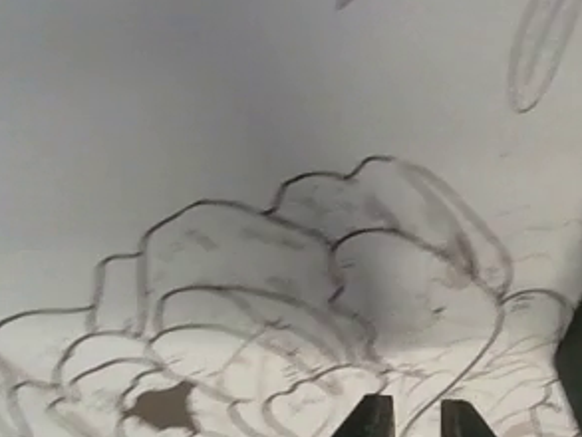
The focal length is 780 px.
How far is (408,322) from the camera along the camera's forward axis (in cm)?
15.2

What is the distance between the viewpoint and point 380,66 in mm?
120

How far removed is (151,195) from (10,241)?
0.080ft

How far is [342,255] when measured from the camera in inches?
5.56

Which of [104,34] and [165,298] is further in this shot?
[165,298]

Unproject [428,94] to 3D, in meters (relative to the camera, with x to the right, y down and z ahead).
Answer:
(0.022, -0.019, 0.123)

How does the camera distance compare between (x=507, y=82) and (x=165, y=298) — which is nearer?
(x=507, y=82)

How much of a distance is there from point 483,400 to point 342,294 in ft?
0.156

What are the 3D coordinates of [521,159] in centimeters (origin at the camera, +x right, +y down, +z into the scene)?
(3.9, -1.0, 13.1)

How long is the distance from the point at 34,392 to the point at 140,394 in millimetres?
19

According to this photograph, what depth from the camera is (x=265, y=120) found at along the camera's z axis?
125 millimetres

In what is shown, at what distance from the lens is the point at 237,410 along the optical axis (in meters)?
0.164

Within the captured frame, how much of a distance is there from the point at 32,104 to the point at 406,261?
0.066 m

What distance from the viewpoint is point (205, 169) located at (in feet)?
0.425

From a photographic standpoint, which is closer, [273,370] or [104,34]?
[104,34]

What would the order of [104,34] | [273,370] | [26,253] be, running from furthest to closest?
[273,370]
[26,253]
[104,34]

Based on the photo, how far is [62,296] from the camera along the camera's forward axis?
0.143 m

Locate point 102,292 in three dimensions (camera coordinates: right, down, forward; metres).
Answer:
(-0.033, 0.013, 0.143)

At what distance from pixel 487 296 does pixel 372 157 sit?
0.041 metres

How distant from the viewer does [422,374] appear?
0.162 meters

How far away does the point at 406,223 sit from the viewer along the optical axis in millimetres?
138

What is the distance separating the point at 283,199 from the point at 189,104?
0.87 inches

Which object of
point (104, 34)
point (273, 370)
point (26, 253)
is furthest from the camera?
point (273, 370)
